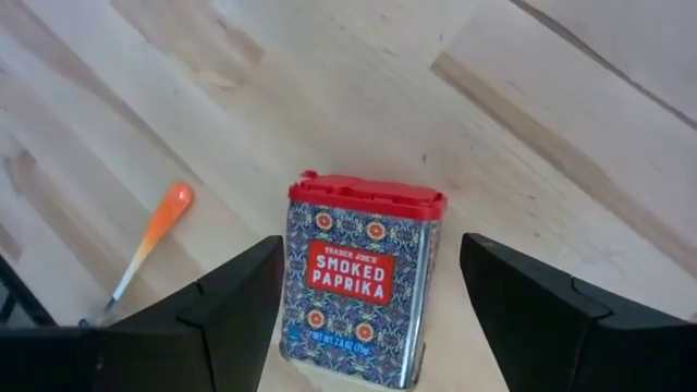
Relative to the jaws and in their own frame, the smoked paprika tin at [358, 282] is one centimetre left, three centimetres down and three centimetres forward.
